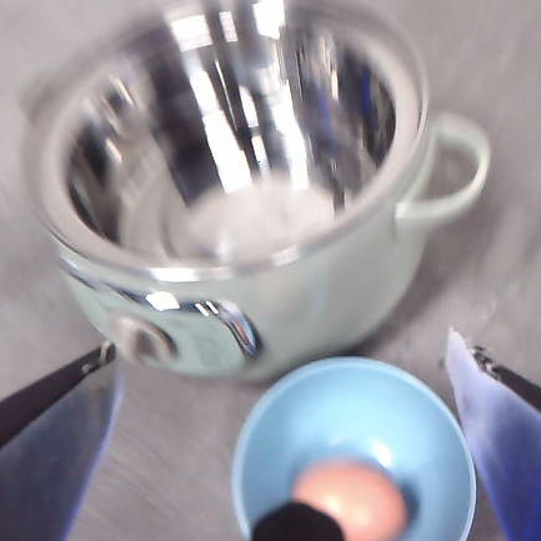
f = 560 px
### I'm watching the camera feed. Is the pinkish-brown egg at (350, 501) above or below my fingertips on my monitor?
Below.

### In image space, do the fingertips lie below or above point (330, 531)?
Above.

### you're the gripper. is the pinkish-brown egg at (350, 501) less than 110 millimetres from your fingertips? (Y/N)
N.

